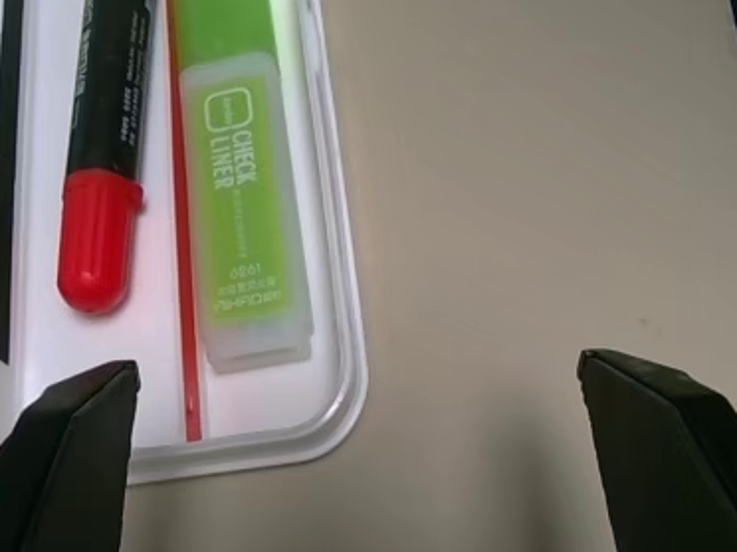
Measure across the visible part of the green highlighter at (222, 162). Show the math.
Real size ≈ 2.4 cm
Endpoints: (187, 167), (287, 155)
Apparent size = √((287 − 187)² + (167 − 155)²) = 101 px
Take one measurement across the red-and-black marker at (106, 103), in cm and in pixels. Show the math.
Real size ≈ 1.7 cm
Endpoints: (75, 101), (144, 106)
Apparent size = √((144 − 75)² + (106 − 101)²) = 69 px
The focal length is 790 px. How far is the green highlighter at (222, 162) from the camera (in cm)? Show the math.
Distance = focal length × real size / apparent size = 790 × 2.4 / 101 = 18.8 cm
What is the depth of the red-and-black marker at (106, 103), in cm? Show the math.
Distance = focal length × real size / apparent size = 790 × 1.7 / 69 = 19.5 cm
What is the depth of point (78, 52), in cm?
22.1
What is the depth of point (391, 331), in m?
0.18
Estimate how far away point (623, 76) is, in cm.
18.9
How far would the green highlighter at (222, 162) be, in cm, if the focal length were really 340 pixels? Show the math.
Distance = focal length × real size / apparent size = 340 × 2.4 / 101 = 8.1 cm
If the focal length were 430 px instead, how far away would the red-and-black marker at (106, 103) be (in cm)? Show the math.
Distance = focal length × real size / apparent size = 430 × 1.7 / 69 = 10.6 cm
